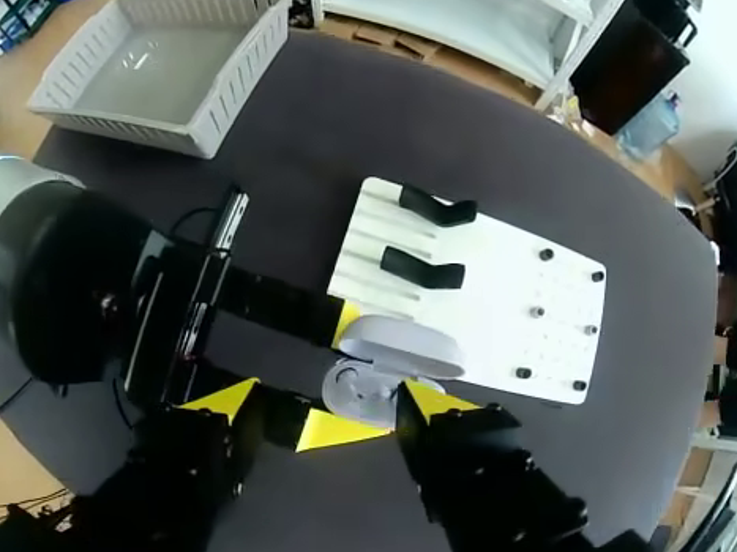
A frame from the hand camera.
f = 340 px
<question>Of the earbud case located at (363, 385) and point (360, 245), which lies nearer to the camera? Reply in plain English.</question>
<answer>Between the earbud case located at (363, 385) and point (360, 245), the one that comes first in depth is the earbud case located at (363, 385).</answer>
<question>In three-dimensional space, how far apart are the earbud case located at (363, 385) and point (340, 26)? No need to be exact. Reply in plain English.</question>
<answer>The vector from the earbud case located at (363, 385) to point (340, 26) has a length of 1627 mm.</answer>
<question>Ranking point (393, 26) and point (100, 190) by distance from the camera, which comes out farther? Reply in plain English.</question>
<answer>Out of point (393, 26) and point (100, 190), the one further from the camera is point (393, 26).</answer>
